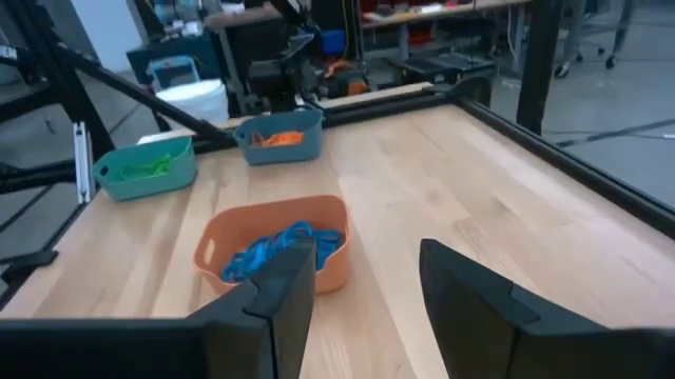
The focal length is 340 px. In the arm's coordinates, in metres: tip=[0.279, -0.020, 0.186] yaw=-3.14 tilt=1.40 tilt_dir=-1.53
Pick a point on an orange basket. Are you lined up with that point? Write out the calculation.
Orange basket: pixel (247, 222)
Going straight down, the gripper lands: below the picture
Offset right in the picture ~ -0.146 m
Offset up in the picture ~ 0.238 m
Picture right, in the arm's axes = (cos(yaw), sin(yaw)) = (cos(-3.14), sin(-3.14)) = (-1.000, -0.002)
Picture up, in the arm's axes = (-sin(yaw), cos(yaw)) = (0.002, -1.000)
Move = offset right * picture right + offset up * picture up = -0.146 * (-1.000, -0.002) + 0.238 * (0.002, -1.000) = (0.146, -0.238) m
New position = tip + move = (0.279, -0.020) + (0.146, -0.238) = (0.425, -0.258) m
Length of the move = sqrt(0.146**2 + (-0.238)**2) = 0.279 m
Lined up (within 0.02 m)? 0.279 >= 0.02, so no
